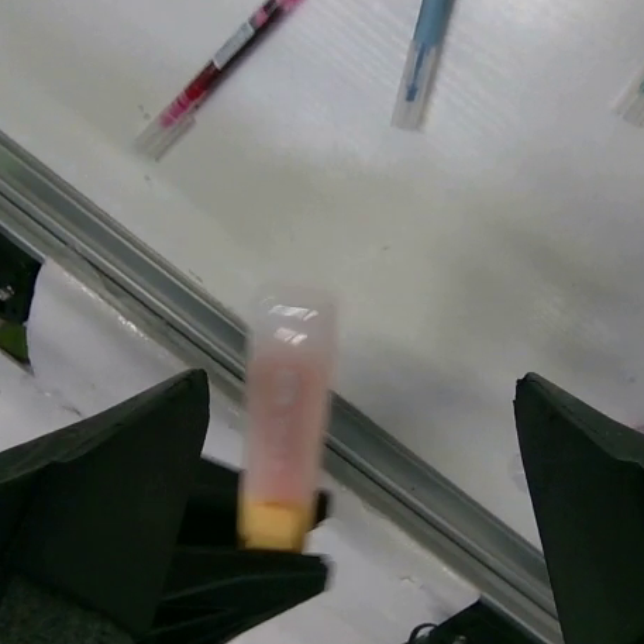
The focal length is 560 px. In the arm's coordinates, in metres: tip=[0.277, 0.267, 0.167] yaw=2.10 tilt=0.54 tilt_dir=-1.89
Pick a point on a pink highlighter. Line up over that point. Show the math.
Pink highlighter: at (264, 519)
Going straight down, the gripper lands at: (487, 220)
Error right in the image: about -0.030 m
Error up in the image: about -0.054 m
Image right, in the arm's axes = (cos(yaw), sin(yaw)) = (cos(2.10), sin(2.10)) = (-0.505, 0.863)
Image up, in the arm's axes = (-sin(yaw), cos(yaw)) = (-0.863, -0.505)
Move = error right * image right + error up * image up = -0.030 * (-0.505, 0.863) + (-0.054) * (-0.863, -0.505) = (0.062, 0.001) m
New position = tip + move = (0.277, 0.267) + (0.062, 0.001) = (0.339, 0.268) m
Length of the move = sqrt(0.062^2 + 0.001^2) = 0.062 m
Lined up already (within 0.02 m)? 0.062 >= 0.02, so no
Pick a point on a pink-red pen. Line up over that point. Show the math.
Pink-red pen: at (176, 119)
Going straight down, the gripper lands at: (487, 220)
Error right in the image: about -0.182 m
Error up in the image: about 0.040 m
Image right, in the arm's axes = (cos(yaw), sin(yaw)) = (cos(2.10), sin(2.10)) = (-0.505, 0.863)
Image up, in the arm's axes = (-sin(yaw), cos(yaw)) = (-0.863, -0.505)
Move = error right * image right + error up * image up = -0.182 * (-0.505, 0.863) + 0.040 * (-0.863, -0.505) = (0.057, -0.177) m
New position = tip + move = (0.277, 0.267) + (0.057, -0.177) = (0.334, 0.090) m
Length of the move = sqrt(0.057^2 + (-0.177)^2) = 0.186 m
Lined up already (within 0.02 m)? 0.186 >= 0.02, so no
